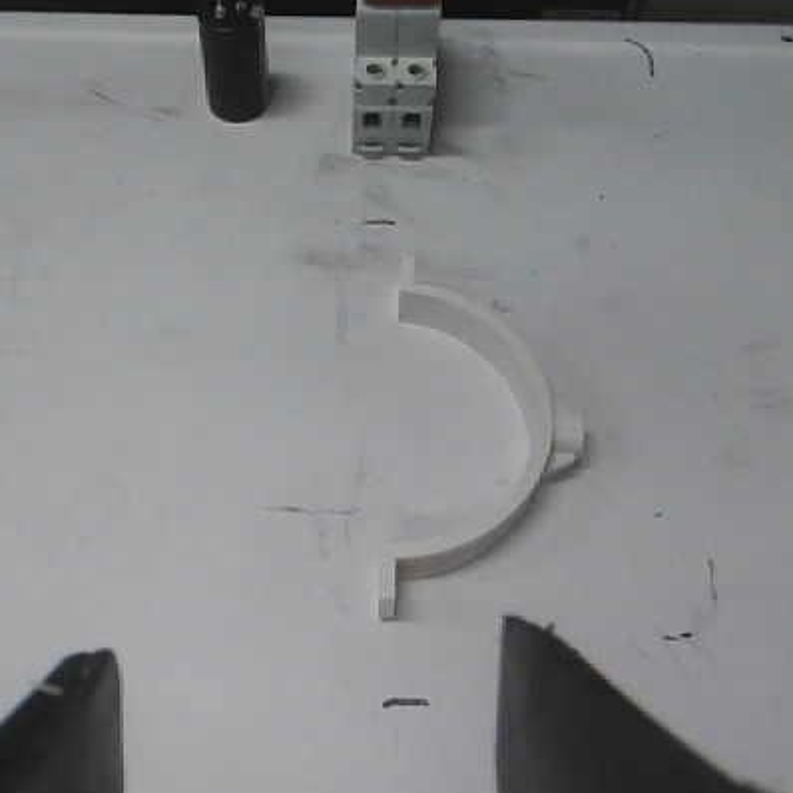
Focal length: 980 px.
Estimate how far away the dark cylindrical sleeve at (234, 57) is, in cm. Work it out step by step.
True size: about 2.9 cm
Edge pixels: (202, 60), (266, 55)
Size in the image = sqrt((266 - 202)^2 + (60 - 55)^2) = 64 px
Distance = focal length * true size / size in the image = 980 * 2.9 / 64 = 44.4 cm
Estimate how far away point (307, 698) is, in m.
0.336
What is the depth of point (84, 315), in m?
0.420
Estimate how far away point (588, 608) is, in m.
0.348
